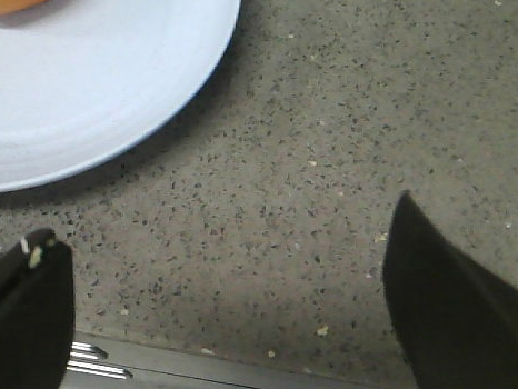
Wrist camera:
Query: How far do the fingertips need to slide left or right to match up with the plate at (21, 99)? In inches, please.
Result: left by 3.8 inches
